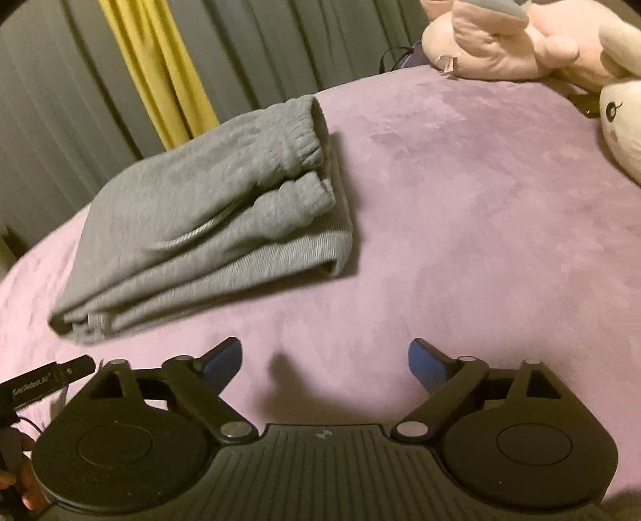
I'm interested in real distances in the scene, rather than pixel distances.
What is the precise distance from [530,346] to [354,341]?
0.117 m

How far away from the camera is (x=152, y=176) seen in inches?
12.54

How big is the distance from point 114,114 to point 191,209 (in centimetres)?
115.2

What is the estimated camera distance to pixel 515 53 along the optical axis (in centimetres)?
31.3

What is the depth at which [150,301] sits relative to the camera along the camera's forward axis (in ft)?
0.756

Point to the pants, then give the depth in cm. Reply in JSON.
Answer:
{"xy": [208, 212], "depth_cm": 21.5}

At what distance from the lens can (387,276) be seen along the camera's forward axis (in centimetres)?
21.9

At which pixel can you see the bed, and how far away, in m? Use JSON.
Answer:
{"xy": [460, 209], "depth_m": 0.239}

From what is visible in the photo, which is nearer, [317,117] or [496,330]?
[496,330]

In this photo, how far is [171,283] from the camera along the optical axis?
221 mm

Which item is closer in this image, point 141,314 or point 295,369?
point 295,369

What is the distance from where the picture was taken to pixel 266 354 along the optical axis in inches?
8.08

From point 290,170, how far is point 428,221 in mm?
122

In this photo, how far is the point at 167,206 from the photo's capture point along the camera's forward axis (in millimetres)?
271

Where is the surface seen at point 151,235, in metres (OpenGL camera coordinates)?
(-0.157, 0.033, -0.229)

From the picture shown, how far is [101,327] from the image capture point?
0.761 feet

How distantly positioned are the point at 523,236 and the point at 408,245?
98mm

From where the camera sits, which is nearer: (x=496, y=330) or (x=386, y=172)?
(x=496, y=330)

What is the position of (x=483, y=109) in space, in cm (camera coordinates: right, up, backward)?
(21.5, 22.7, -32.5)
